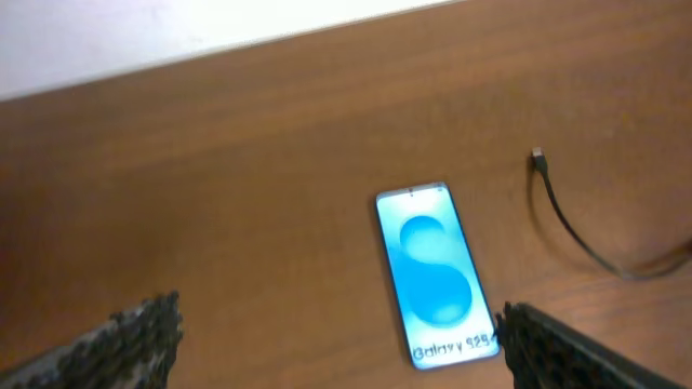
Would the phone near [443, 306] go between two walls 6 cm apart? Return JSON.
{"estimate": false}
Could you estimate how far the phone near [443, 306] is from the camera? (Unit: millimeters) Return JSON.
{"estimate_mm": 305}
